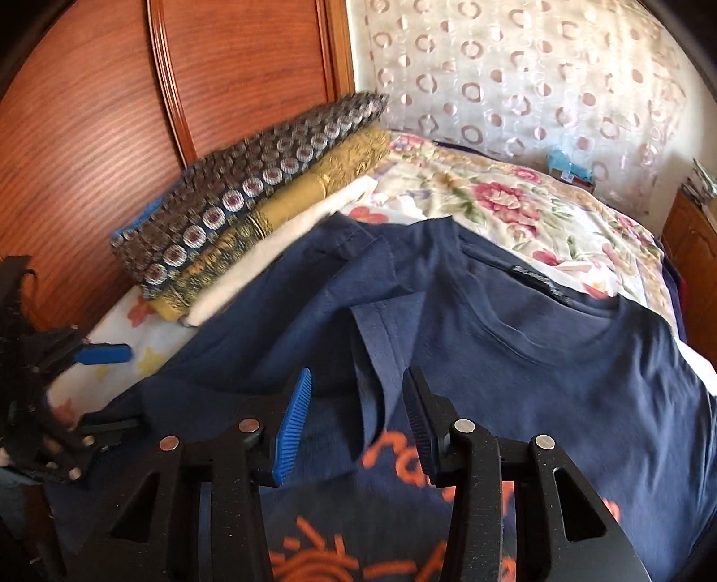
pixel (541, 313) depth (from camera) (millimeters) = 185
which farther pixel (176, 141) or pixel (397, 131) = pixel (397, 131)
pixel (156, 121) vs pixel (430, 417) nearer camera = pixel (430, 417)
